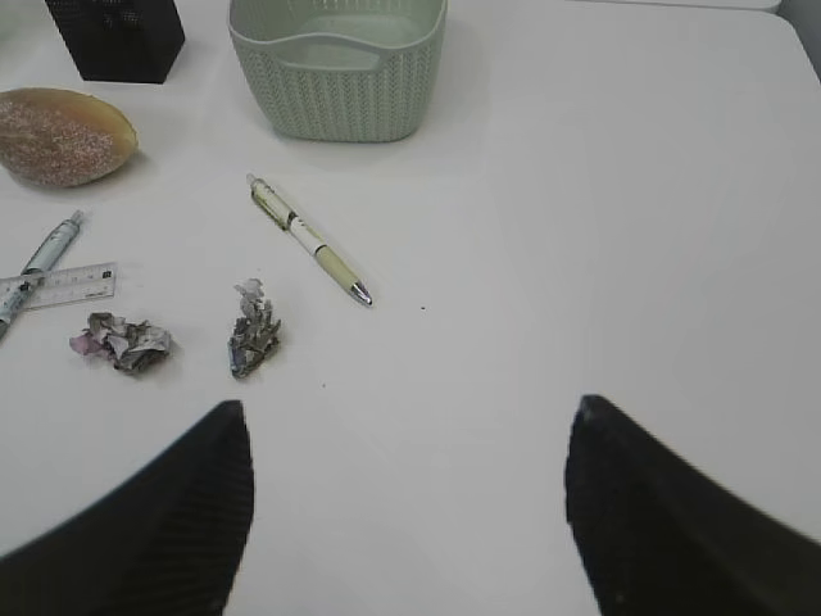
Query: The paper scrap @ <132, 347> vs. the basket @ <338, 69> — which is nearer the gripper? Use a full sentence.
Result: Out of the paper scrap @ <132, 347> and the basket @ <338, 69>, the TCP is closer to the paper scrap.
Query: The pen @ <263, 195> vs. the beige grip @ <331, 263> — which is nearer the gripper? Use a full sentence.
Result: Out of the pen @ <263, 195> and the beige grip @ <331, 263>, the TCP is closer to the beige grip.
